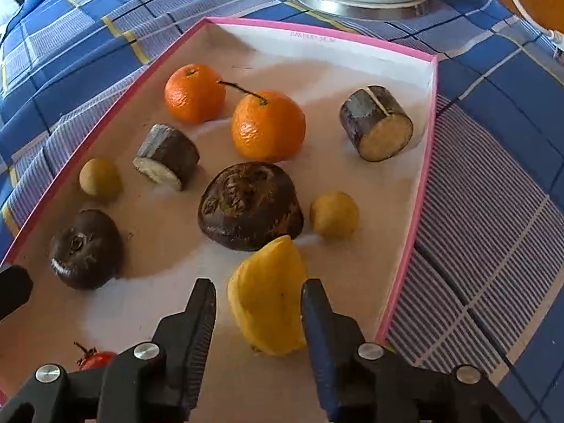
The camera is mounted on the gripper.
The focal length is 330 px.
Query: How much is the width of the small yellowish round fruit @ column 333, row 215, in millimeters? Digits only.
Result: 25
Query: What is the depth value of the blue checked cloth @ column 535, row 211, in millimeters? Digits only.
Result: 156
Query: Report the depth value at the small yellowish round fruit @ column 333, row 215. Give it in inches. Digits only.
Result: 6.1
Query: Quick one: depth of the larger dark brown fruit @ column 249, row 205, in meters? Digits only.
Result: 0.150
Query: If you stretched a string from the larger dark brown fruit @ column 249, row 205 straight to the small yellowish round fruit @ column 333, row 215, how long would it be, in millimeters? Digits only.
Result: 40
